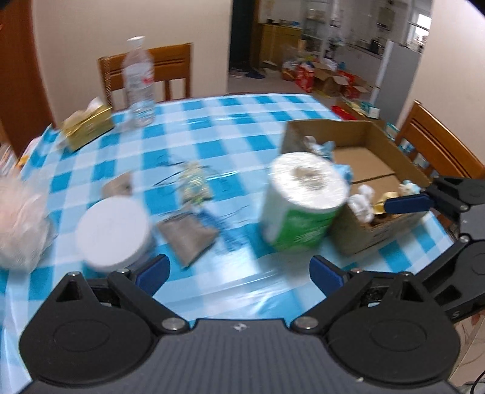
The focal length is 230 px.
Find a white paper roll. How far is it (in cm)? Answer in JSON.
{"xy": [305, 195], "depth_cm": 23.8}
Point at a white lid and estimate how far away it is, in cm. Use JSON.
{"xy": [113, 235], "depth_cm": 21.6}
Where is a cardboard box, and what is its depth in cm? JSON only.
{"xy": [352, 137], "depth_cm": 46.6}
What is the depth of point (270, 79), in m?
3.02
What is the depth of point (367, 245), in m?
0.29
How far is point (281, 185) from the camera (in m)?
0.25
